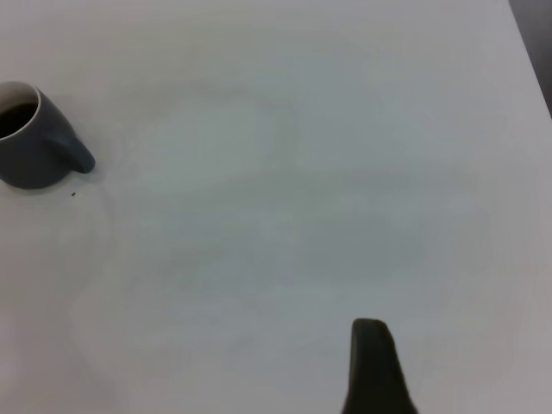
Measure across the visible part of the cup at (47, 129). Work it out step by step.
Physical size ≈ 9.6 cm
Edge pixels: (47, 97), (47, 185)
Apparent size = 185 - 97 = 88 px
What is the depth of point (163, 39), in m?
0.669
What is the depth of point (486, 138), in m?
0.567
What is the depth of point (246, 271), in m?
0.509
